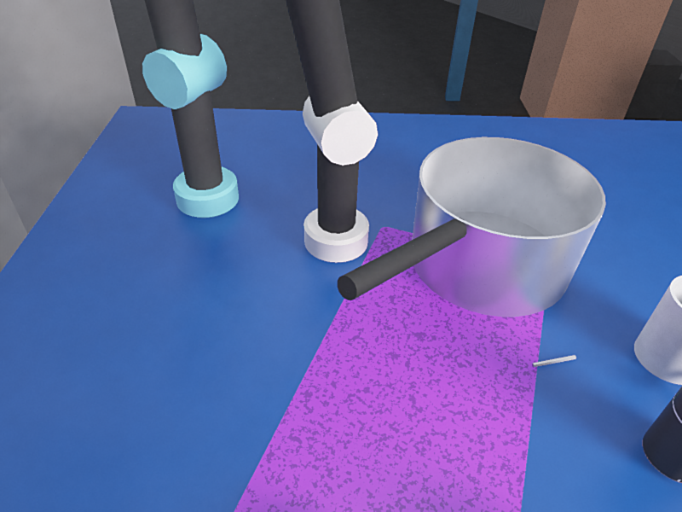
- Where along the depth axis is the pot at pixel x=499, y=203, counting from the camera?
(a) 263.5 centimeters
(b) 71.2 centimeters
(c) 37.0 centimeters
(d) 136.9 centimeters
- (b) 71.2 centimeters
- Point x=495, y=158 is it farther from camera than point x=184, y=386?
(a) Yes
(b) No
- (a) Yes
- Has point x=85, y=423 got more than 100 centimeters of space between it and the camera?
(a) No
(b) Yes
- (a) No
